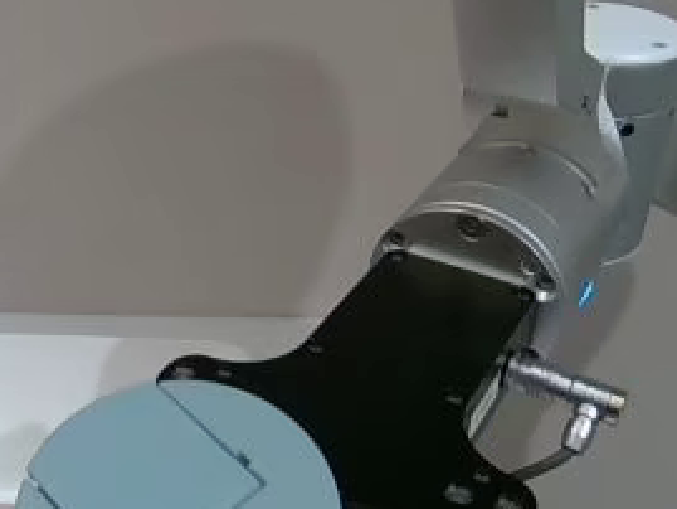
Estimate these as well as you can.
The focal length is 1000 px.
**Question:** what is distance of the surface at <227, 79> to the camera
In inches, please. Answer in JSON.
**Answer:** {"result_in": 35.1}

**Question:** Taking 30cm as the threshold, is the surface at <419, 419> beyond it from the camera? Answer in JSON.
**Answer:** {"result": false}

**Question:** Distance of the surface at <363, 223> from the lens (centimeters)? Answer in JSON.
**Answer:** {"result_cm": 93.2}

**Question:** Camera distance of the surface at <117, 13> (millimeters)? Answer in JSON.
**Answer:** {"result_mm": 875}

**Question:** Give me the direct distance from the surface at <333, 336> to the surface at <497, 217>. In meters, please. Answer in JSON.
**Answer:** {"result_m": 0.061}

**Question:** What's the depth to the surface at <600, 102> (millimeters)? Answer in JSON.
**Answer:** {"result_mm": 320}

